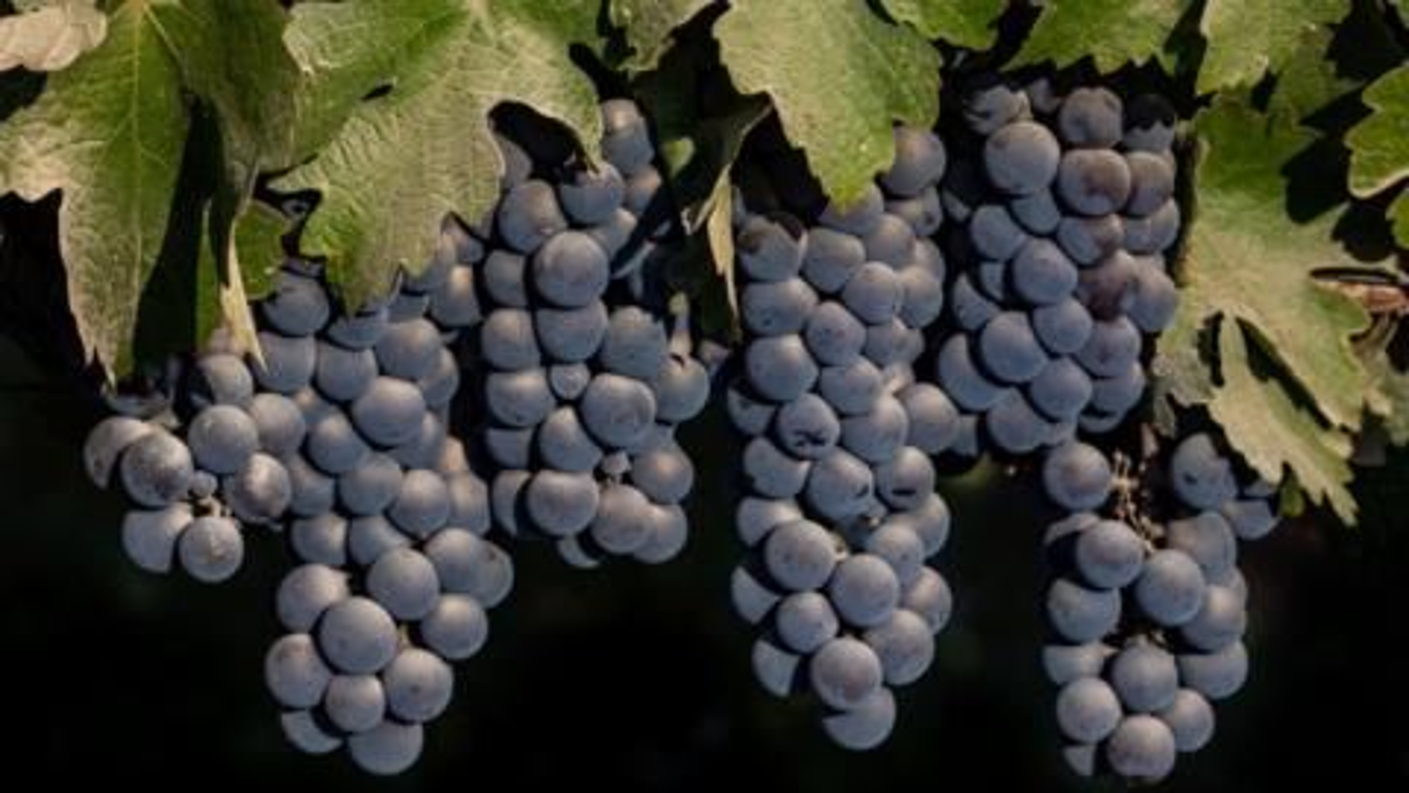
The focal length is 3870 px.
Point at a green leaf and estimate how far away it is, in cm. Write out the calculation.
Pixel: (1266, 309)
Edge pixels: (1222, 95), (1316, 500)
Span in pixels = √((1316 − 1222)² + (500 − 95)²) = 416 px
True span ≈ 8.5 cm
Distance from the camera = focal length × true span / span in pixels = 3870 × 8.5 / 416 = 79.1 cm
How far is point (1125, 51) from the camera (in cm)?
75.3
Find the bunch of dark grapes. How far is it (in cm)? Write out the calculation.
Pixel: (840, 439)
Edge pixels: (840, 744), (905, 127)
Span in pixels = √((905 − 840)² + (744 − 127)²) = 620 px
True span ≈ 12.5 cm
Distance from the camera = focal length × true span / span in pixels = 3870 × 12.5 / 620 = 78.0 cm
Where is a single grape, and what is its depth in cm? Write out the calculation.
Pixel: (471, 565)
Edge pixels: (430, 538), (509, 588)
Span in pixels = √((509 − 430)² + (588 − 538)²) = 93 px
True span ≈ 1.9 cm
Distance from the camera = focal length × true span / span in pixels = 3870 × 1.9 / 93 = 79.1 cm
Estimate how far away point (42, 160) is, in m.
0.72
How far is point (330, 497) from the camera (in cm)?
76.4
